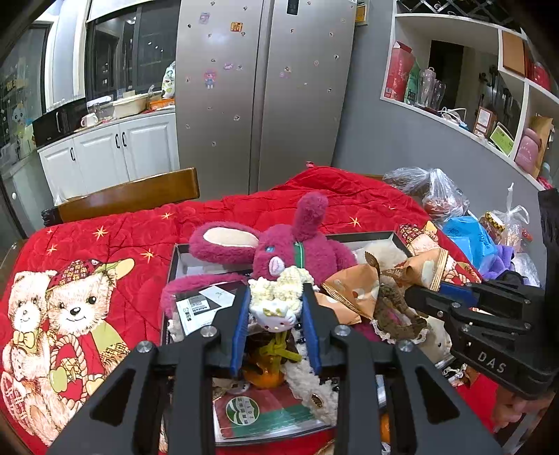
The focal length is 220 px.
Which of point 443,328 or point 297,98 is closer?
point 443,328

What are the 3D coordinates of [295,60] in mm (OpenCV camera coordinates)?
(101, -847, 792)

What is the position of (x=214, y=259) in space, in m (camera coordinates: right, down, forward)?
(-0.060, 0.026, 0.209)

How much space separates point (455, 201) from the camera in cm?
40.2

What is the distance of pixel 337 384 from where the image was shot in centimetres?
12.5

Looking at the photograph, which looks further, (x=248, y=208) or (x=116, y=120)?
(x=116, y=120)

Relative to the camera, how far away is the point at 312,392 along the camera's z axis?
121mm

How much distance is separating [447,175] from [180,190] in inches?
34.47

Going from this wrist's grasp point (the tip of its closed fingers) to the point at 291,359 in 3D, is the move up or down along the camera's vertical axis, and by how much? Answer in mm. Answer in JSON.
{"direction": "down", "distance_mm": 56}

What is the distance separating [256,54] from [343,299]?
3.515 feet

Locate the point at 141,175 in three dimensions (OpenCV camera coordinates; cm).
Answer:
(-98.0, -43.2, 132.9)

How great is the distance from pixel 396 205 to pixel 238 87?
0.87m

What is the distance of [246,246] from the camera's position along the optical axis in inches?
8.60

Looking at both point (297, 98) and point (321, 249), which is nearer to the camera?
point (321, 249)

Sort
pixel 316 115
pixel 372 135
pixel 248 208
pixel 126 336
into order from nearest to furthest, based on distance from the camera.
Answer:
pixel 126 336, pixel 248 208, pixel 372 135, pixel 316 115

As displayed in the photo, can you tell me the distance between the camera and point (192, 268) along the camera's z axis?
9.46 inches

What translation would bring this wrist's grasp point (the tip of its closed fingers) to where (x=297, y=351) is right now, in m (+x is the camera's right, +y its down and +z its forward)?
(0.017, 0.051, 0.010)

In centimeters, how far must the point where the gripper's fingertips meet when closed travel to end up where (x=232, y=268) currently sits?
10.0

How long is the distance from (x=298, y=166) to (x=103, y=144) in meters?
1.37

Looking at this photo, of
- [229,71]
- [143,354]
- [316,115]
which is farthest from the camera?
[316,115]

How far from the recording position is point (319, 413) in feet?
0.37

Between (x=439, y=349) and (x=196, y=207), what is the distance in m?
0.39

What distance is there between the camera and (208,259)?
210 millimetres

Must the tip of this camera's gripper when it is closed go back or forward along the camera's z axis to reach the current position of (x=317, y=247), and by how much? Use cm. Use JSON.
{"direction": "forward", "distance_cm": 7.1}

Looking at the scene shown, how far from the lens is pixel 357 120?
3.297ft

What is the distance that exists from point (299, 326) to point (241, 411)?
0.10 metres

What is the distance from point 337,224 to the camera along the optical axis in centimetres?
35.5
